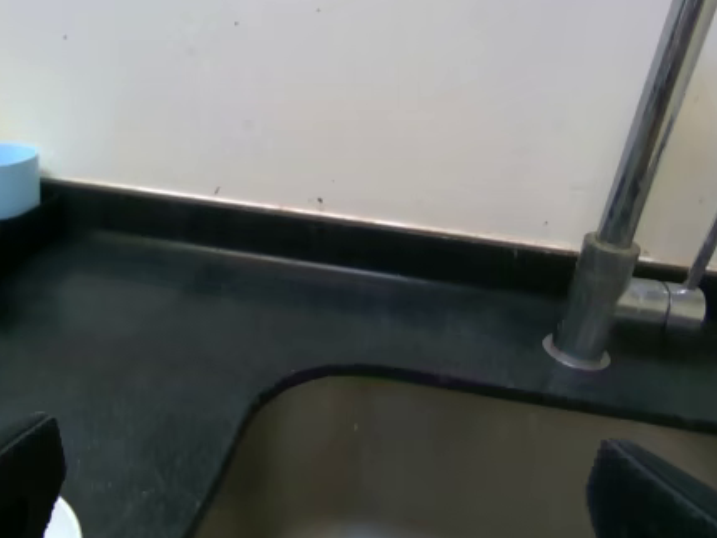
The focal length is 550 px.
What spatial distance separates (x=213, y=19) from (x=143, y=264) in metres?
0.225

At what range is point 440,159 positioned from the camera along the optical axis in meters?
0.487

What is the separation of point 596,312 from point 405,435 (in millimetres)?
166

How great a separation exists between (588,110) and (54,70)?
0.478m

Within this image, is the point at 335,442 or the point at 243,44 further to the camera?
the point at 243,44

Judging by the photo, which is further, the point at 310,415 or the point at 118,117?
the point at 118,117

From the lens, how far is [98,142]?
512mm

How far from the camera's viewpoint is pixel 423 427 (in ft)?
1.221

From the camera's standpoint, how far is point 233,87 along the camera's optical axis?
1.570 feet

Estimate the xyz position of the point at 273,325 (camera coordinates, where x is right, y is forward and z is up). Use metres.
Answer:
(-0.067, 0.425, -0.044)

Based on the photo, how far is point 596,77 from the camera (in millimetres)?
450

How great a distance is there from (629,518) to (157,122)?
0.502 meters

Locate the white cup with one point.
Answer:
(50, 533)

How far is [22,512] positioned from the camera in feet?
0.268

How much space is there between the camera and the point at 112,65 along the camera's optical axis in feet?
1.578

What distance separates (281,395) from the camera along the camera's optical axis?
36.0 centimetres

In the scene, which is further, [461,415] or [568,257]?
[568,257]

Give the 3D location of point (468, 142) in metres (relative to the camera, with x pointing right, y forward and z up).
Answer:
(0.095, 0.479, 0.110)
